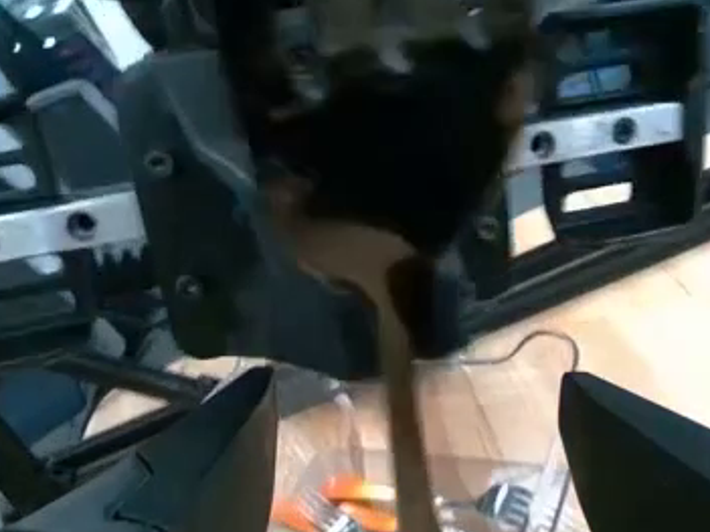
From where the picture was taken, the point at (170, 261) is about 13.4 cm away.
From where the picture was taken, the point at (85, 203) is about 14.2 cm away.
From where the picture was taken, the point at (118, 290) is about 15.3 cm away.
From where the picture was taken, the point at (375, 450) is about 50.1 cm away.
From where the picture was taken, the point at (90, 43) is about 325.8 cm away.
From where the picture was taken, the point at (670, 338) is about 46.9 cm away.
